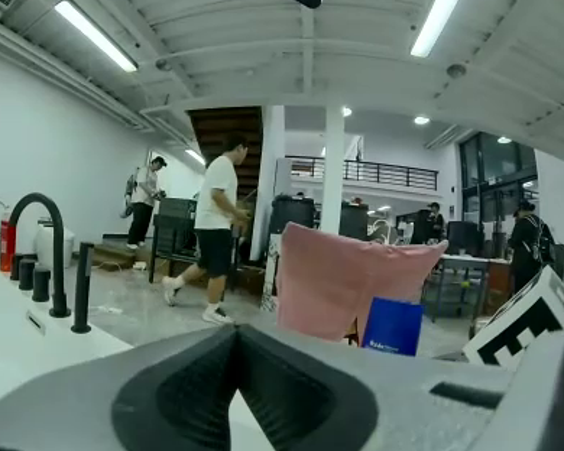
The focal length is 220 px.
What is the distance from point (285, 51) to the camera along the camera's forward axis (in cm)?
219.1

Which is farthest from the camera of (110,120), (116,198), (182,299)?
(116,198)

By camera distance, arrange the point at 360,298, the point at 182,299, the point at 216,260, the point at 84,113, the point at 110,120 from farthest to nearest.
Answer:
1. the point at 110,120
2. the point at 84,113
3. the point at 182,299
4. the point at 216,260
5. the point at 360,298

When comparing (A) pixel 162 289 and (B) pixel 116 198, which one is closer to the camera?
(A) pixel 162 289

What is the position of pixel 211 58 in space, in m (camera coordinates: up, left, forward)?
(2.138, 0.791, 2.250)

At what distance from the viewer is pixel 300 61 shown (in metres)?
2.369

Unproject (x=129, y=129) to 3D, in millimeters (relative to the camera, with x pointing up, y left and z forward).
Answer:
(1941, 2938, 3401)

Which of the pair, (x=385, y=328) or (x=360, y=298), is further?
(x=360, y=298)

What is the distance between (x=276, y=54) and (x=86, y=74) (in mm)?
2898

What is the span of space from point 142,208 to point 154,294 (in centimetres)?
175.5

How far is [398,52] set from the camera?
6.270 ft

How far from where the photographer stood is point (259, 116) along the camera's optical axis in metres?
3.417

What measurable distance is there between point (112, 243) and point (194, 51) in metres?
3.403

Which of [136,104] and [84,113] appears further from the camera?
[136,104]

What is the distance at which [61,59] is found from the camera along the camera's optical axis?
158.4 centimetres

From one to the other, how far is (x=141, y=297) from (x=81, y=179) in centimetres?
244.2

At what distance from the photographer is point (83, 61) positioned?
1.769m

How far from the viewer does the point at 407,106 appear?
275.3 cm

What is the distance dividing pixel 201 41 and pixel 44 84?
2.310 meters

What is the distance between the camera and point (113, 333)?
109.5cm

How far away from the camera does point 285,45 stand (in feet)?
6.876

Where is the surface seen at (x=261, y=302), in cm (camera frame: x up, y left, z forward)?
(-86.9, 21.3, 238.1)

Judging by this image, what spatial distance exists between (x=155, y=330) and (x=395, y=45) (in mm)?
3522
